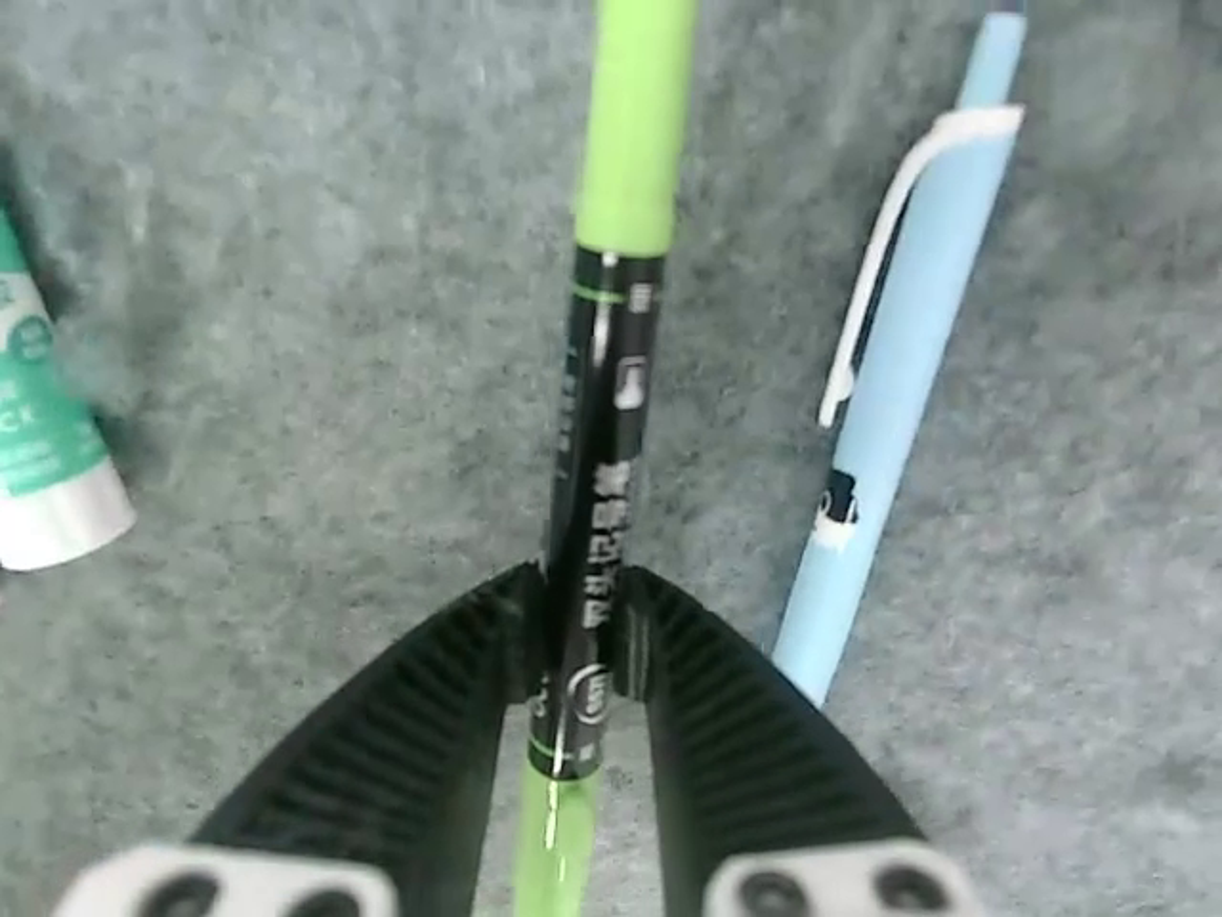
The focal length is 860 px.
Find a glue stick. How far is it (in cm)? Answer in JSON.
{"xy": [65, 505], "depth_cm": 13.2}
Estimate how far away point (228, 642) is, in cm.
16.2
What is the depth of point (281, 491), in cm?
14.9
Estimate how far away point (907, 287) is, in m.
0.13
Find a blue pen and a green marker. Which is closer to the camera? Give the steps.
Blue pen: at (948, 180), depth ≈ 11.9 cm
Green marker: at (642, 65), depth ≈ 9.7 cm
Depths: 9.7 < 11.9
Closer: green marker
